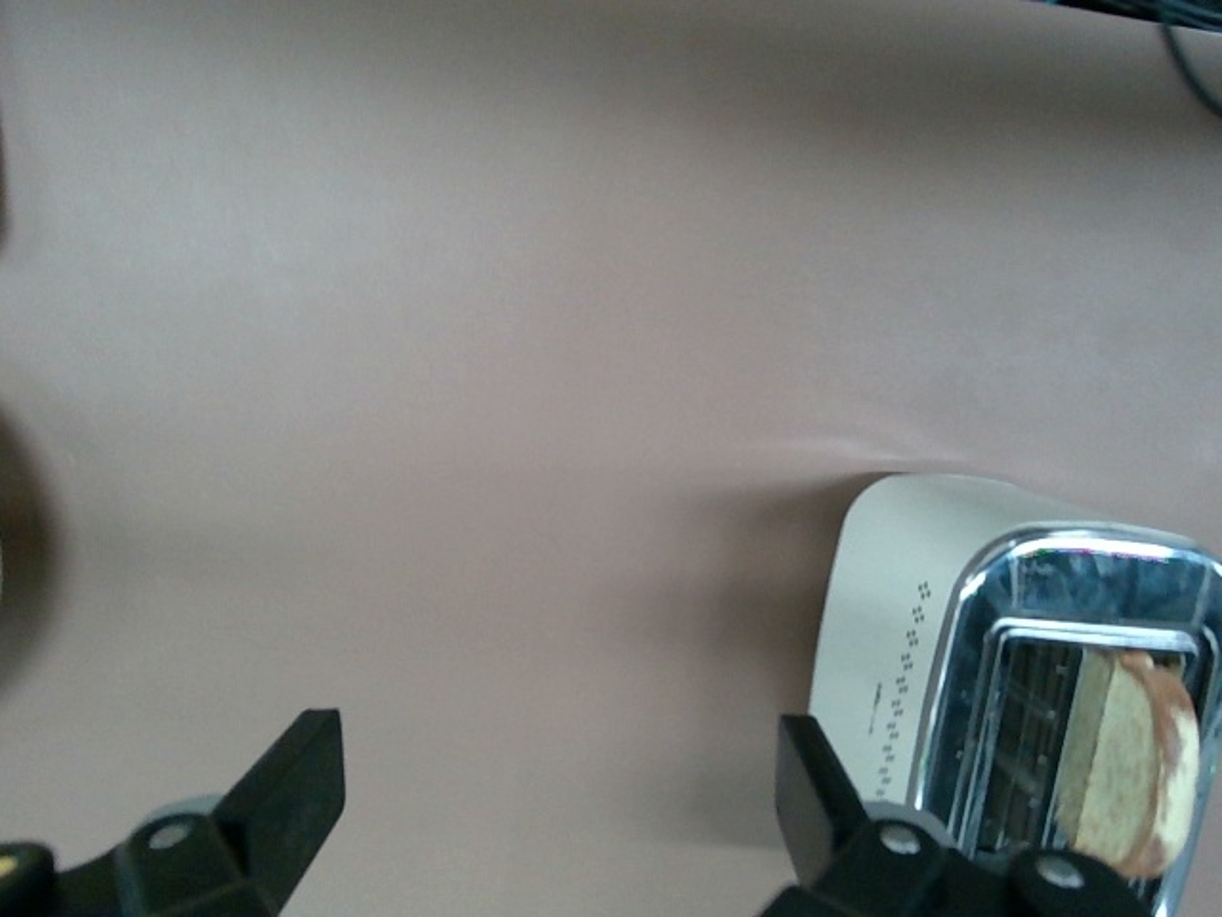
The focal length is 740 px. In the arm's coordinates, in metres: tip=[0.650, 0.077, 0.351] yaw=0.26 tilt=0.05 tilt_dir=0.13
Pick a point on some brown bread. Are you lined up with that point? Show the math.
Brown bread: pixel (1140, 755)
Going straight down, the gripper lands at: (571, 486)
Error right in the image ≈ 0.264 m
Error up in the image ≈ -0.102 m
Image right, in the arm's axes = (cos(yaw), sin(yaw)) = (cos(0.26), sin(0.26)) = (0.966, 0.257)
Image up, in the arm's axes = (-sin(yaw), cos(yaw)) = (-0.257, 0.966)
Move = error right × image right + error up × image up = 0.264 × (0.966, 0.257) + (-0.102) × (-0.257, 0.966) = (0.281, -0.031) m
New position = tip + move = (0.650, 0.077) + (0.281, -0.031) = (0.931, 0.046) m
Length of the move = √(0.281² + (-0.031)²) = 0.283 m
Lined up (within 0.02 m)? 0.283 ≥ 0.02, so no
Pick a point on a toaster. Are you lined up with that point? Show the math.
Toaster: pixel (898, 631)
Going straight down, the gripper lands at: (571, 486)
Error right in the image ≈ 0.178 m
Error up in the image ≈ -0.065 m
Image right, in the arm's axes = (cos(yaw), sin(yaw)) = (cos(0.26), sin(0.26)) = (0.966, 0.257)
Image up, in the arm's axes = (-sin(yaw), cos(yaw)) = (-0.257, 0.966)
Move = error right × image right + error up × image up = 0.178 × (0.966, 0.257) + (-0.065) × (-0.257, 0.966) = (0.189, -0.017) m
New position = tip + move = (0.650, 0.077) + (0.189, -0.017) = (0.839, 0.060) m
Length of the move = √(0.189² + (-0.017)²) = 0.190 m
Lined up (within 0.02 m)? 0.190 ≥ 0.02, so no
